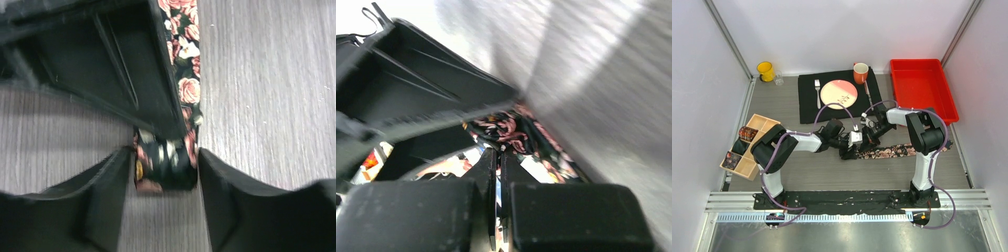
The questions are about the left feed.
Input: Looking at this frame, how far are the fingertips from the small roll at (165, 163)?
Output: Distance is 0.027 meters.
